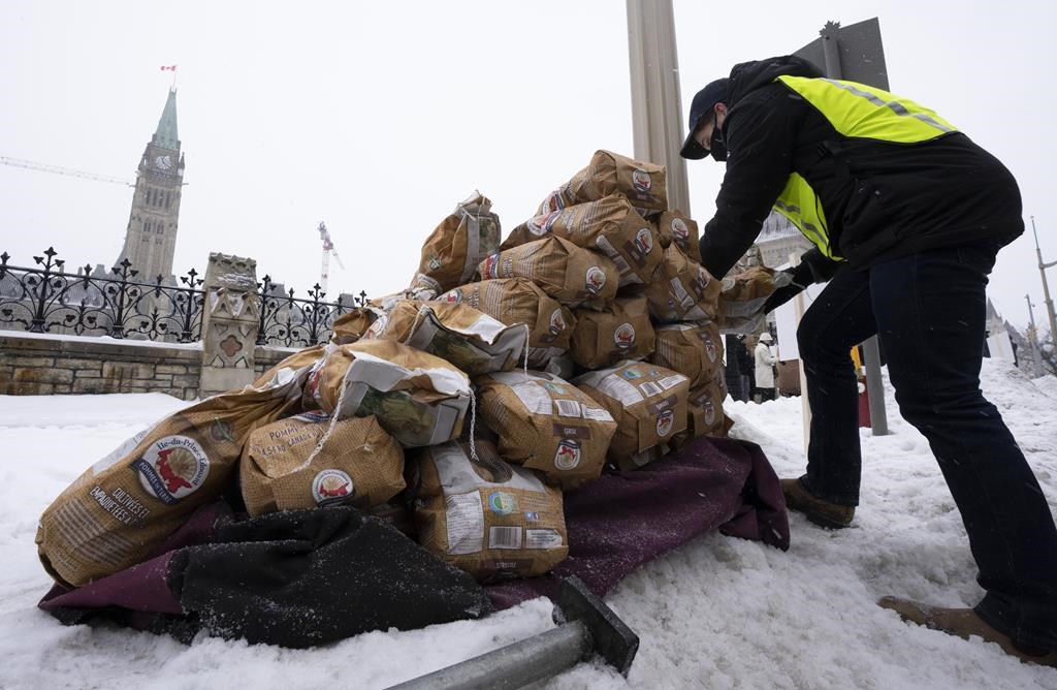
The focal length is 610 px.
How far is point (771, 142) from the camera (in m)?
1.441
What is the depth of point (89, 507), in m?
1.086
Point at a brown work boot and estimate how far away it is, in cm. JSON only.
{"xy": [817, 506], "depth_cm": 166.4}
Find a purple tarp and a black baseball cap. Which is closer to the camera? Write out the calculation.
Purple tarp: pixel (596, 528), depth ~ 134.9 cm
Black baseball cap: pixel (699, 116), depth ~ 171.8 cm
Compare the depths: 134.9 < 171.8
Closer to the camera: purple tarp
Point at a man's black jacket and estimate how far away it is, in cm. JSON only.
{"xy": [850, 180], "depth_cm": 134.9}
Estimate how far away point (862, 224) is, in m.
1.324
